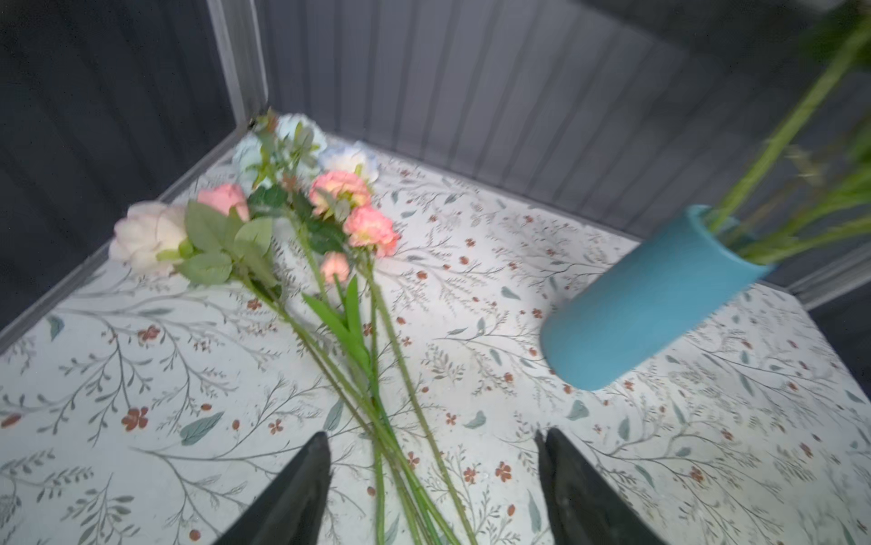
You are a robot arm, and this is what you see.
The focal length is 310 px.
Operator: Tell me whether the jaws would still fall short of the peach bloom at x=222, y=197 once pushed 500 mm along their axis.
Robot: no
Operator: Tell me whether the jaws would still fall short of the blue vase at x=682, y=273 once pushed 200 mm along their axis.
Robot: no
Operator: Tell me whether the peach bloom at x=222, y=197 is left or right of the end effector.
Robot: left
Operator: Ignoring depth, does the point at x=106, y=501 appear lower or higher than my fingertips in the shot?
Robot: lower
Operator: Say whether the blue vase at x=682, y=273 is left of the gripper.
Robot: no
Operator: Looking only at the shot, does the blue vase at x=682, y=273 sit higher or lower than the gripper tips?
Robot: higher
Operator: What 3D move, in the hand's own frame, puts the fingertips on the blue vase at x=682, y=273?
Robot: right: 205 mm, down: 25 mm, forward: 160 mm
